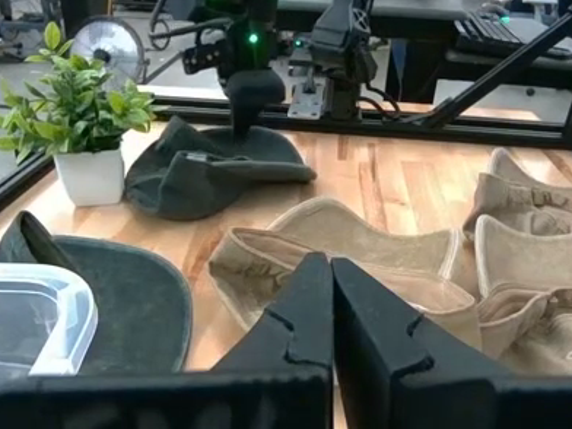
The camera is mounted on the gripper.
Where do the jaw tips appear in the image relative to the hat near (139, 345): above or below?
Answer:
Above.
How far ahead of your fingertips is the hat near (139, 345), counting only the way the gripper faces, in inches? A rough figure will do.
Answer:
7 inches.
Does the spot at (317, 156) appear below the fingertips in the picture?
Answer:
No.
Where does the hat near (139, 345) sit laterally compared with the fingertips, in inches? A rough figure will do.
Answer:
Left: 4 inches.
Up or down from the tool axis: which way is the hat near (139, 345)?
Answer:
Down.
